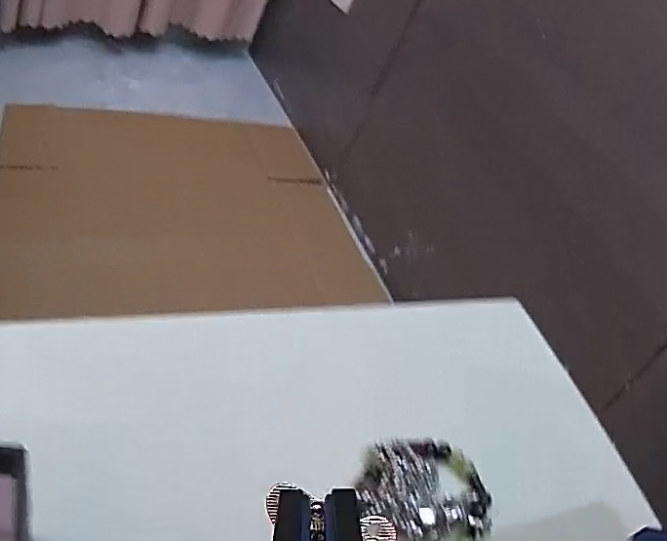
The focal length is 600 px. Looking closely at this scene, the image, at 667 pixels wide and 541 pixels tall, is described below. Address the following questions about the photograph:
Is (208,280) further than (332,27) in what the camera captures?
No

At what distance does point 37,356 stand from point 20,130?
3.399 feet

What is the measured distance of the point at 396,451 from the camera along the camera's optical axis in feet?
0.81

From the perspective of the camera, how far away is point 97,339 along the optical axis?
0.792 feet

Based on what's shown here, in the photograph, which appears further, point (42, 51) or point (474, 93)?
point (42, 51)

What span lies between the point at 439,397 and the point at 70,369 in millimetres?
175

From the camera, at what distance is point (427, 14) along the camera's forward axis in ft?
3.32

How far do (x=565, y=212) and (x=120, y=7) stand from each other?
1203 millimetres

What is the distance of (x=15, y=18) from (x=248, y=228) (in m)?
0.87

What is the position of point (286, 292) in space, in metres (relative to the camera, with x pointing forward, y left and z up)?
(0.991, 0.078, -0.037)

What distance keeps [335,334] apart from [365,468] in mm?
76

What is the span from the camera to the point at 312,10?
54.22 inches

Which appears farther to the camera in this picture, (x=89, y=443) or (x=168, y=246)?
(x=168, y=246)

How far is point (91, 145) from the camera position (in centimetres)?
110.3

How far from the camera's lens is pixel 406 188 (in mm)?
1064

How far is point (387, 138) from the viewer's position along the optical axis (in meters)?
1.11

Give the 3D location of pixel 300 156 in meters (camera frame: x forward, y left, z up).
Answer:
(1.343, 0.072, 0.259)

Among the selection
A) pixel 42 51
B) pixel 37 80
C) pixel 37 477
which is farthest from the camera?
pixel 42 51

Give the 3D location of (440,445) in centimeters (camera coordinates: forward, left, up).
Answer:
(26.2, -4.9, -7.9)

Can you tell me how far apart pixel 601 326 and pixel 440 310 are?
1.496ft

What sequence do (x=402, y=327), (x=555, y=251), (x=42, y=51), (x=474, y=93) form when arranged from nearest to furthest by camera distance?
(x=402, y=327), (x=555, y=251), (x=474, y=93), (x=42, y=51)

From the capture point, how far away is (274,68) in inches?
60.97

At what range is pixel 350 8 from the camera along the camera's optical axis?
1.23m
